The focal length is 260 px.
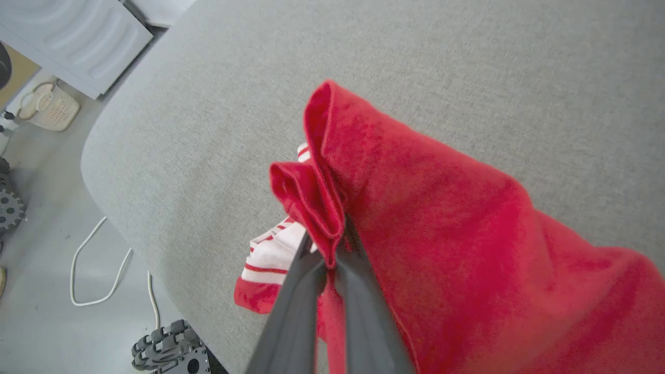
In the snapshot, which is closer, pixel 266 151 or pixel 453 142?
pixel 453 142

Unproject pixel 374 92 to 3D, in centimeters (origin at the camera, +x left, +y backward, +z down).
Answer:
(-4.0, -23.3, -8.5)

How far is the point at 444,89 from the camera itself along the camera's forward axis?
0.21 meters

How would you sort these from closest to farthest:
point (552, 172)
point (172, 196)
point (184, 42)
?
point (552, 172)
point (172, 196)
point (184, 42)

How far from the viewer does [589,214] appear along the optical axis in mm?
147

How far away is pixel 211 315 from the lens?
210 mm

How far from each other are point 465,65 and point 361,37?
115mm

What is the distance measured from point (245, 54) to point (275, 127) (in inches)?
5.57

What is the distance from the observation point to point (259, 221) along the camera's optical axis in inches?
8.81

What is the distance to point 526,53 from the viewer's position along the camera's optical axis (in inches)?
8.05

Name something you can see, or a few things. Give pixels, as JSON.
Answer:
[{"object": "white basket", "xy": [49, 109]}, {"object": "white cord", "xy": [72, 269]}, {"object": "shirt", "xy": [441, 234]}]

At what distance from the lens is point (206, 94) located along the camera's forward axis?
0.31m

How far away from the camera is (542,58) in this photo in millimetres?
198

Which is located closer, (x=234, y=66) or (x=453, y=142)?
(x=453, y=142)

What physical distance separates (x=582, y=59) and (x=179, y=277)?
38.4 centimetres

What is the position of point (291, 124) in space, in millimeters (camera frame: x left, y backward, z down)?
(38, -248, -58)

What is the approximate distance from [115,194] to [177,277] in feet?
0.55

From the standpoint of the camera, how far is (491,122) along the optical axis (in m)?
0.19
